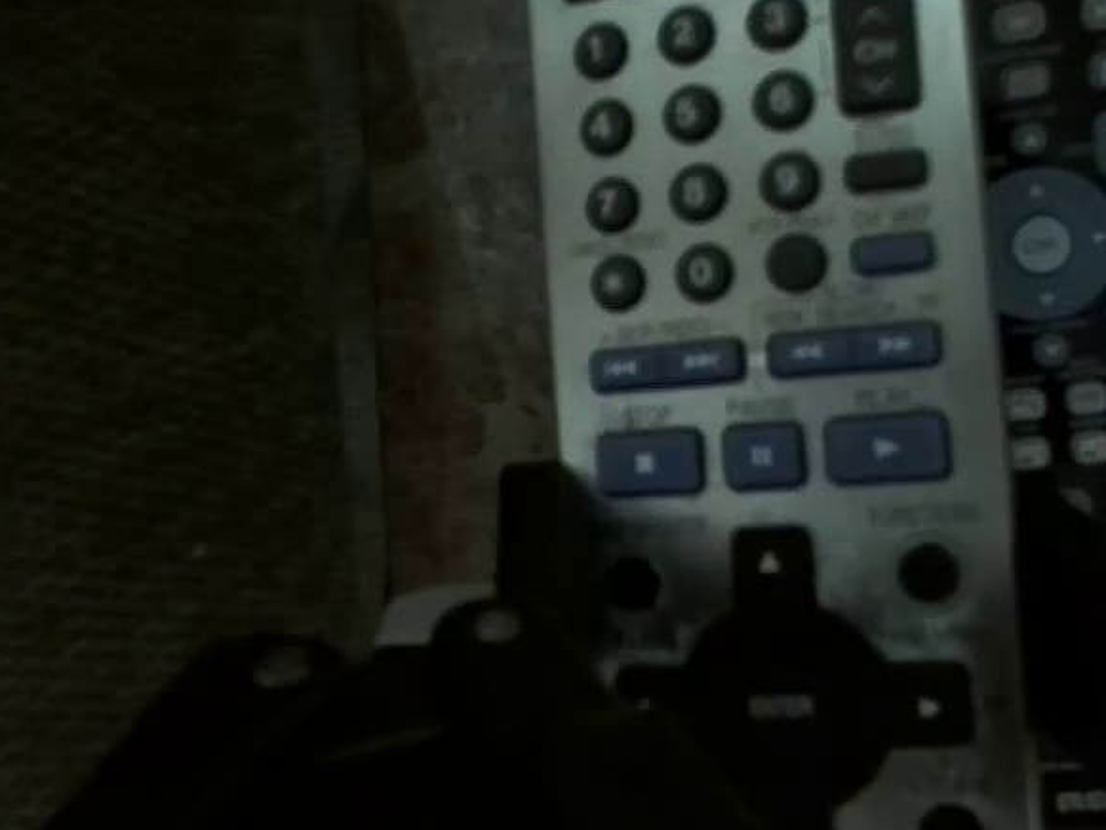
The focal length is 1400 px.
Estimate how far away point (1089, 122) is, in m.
0.23
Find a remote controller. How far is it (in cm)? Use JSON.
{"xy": [750, 18], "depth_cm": 15.3}
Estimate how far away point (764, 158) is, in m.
0.15
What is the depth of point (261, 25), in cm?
21.7
